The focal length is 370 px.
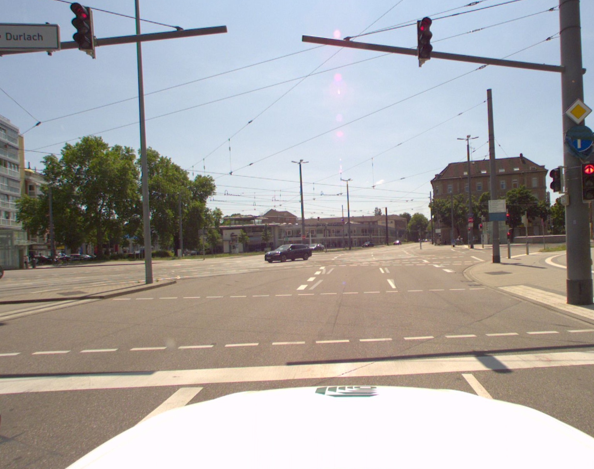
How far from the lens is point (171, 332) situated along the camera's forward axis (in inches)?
277

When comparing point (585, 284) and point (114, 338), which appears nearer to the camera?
point (114, 338)

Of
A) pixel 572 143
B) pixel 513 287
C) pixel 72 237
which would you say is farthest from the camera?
pixel 72 237

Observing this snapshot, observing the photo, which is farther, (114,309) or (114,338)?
(114,309)

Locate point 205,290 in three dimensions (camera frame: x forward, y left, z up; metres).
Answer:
(13.73, 3.15, -1.97)

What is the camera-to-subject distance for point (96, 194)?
6311cm

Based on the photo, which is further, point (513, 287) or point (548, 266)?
point (548, 266)

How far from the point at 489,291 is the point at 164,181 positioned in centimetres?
6516

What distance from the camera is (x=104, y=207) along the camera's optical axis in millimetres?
74613

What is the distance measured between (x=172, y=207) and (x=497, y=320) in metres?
71.4

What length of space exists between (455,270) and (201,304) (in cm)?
1340

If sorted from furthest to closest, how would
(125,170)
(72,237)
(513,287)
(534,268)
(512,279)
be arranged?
(125,170) > (72,237) > (534,268) > (512,279) > (513,287)

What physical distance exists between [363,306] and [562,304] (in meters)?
4.61

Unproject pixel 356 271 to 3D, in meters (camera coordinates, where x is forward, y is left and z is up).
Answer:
(19.66, -3.22, -1.94)

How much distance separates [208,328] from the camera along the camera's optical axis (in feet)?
24.1

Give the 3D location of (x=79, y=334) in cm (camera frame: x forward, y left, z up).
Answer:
(721, 384, -178)

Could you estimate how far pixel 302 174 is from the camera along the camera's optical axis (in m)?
56.9

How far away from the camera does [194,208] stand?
251ft

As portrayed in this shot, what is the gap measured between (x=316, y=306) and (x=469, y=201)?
75.2m

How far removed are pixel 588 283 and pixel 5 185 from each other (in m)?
78.2

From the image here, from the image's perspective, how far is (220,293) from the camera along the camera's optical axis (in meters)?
12.9

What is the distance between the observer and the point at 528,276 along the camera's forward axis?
44.3 ft

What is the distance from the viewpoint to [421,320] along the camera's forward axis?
22.7 feet
